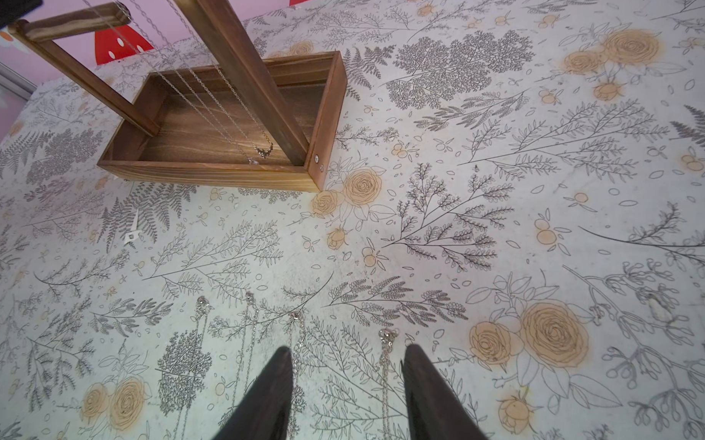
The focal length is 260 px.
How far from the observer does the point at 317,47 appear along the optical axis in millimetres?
341

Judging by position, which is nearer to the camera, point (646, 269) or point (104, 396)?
point (646, 269)

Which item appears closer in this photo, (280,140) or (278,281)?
(280,140)

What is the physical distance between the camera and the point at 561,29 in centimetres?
26.7

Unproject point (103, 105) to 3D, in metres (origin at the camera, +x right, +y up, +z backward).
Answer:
(-0.414, 0.178, -0.411)

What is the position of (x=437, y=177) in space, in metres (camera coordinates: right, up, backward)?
(0.076, 0.036, -0.232)

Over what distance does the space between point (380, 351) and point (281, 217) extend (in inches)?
5.72

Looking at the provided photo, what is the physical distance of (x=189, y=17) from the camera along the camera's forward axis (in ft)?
0.486

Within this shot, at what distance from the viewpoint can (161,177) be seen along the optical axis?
0.298 meters

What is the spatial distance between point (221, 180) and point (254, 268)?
0.102 metres

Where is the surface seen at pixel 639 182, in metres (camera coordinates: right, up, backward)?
(0.218, 0.027, -0.200)

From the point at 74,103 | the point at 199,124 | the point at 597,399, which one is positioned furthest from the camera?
the point at 74,103

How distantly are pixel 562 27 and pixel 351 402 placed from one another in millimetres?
386

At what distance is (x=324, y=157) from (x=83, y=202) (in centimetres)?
34.3

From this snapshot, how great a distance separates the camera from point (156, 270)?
0.871 feet

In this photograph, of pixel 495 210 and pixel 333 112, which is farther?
pixel 333 112

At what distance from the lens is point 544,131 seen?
22.8 cm

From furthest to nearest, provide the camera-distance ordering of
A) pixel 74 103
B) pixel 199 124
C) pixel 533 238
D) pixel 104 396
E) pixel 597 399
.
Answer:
1. pixel 74 103
2. pixel 199 124
3. pixel 104 396
4. pixel 533 238
5. pixel 597 399

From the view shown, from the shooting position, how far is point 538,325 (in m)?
0.177

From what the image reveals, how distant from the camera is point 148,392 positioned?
0.719ft

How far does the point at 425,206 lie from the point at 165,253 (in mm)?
274

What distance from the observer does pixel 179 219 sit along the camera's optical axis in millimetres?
284

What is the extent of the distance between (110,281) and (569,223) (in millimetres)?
440
